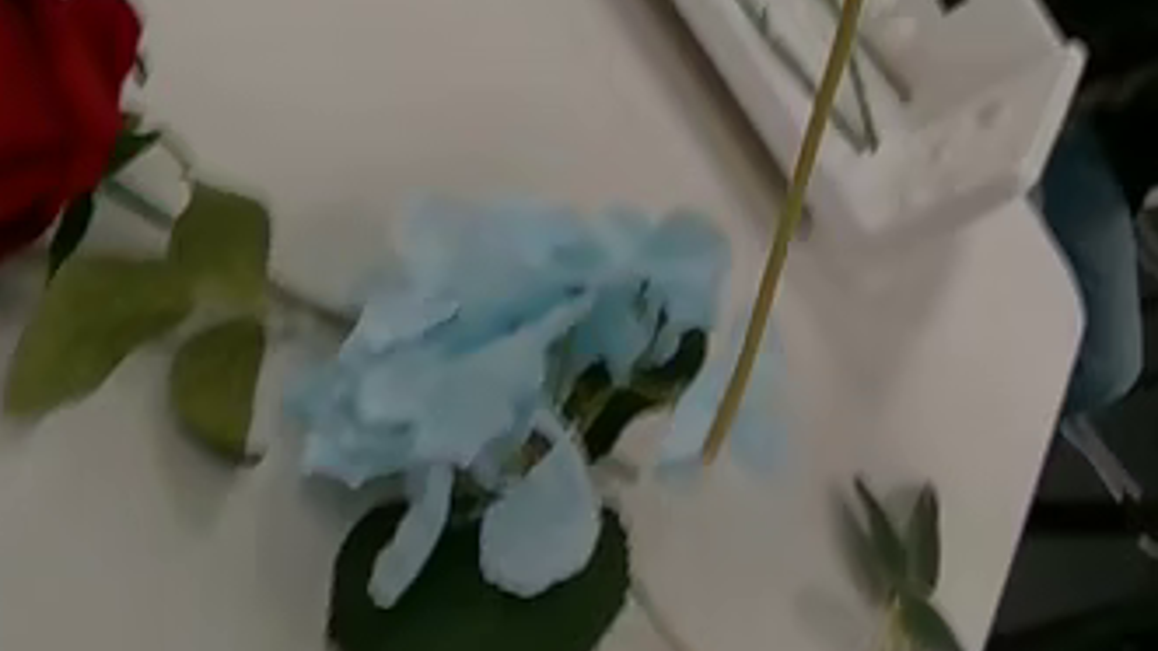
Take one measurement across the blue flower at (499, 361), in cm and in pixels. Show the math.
Real span: about 14.2 cm
Opposite edges: (375, 601), (577, 213)
Span in pixels = sqrt((577 - 375)^2 + (601 - 213)^2) = 437 px
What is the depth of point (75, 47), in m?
0.345
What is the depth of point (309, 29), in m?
0.512
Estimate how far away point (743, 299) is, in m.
0.670
